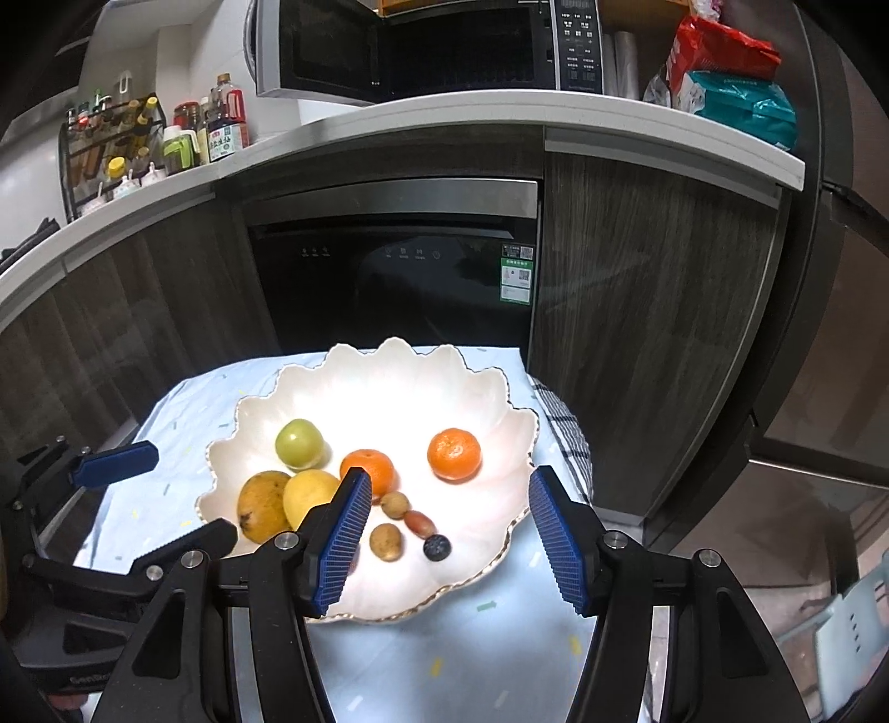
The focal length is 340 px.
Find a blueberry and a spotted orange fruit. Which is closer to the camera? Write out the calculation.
Blueberry: pixel (436, 548), depth ≈ 22.9 cm
Spotted orange fruit: pixel (455, 452), depth ≈ 27.6 cm
Comparison: 22.9 < 27.6
Answer: blueberry
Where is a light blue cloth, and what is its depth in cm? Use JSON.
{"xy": [501, 648], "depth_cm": 18.0}
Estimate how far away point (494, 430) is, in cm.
29.7
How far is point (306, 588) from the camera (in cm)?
6.3
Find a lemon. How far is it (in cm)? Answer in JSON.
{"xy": [310, 488], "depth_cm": 23.0}
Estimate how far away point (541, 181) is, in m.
0.358
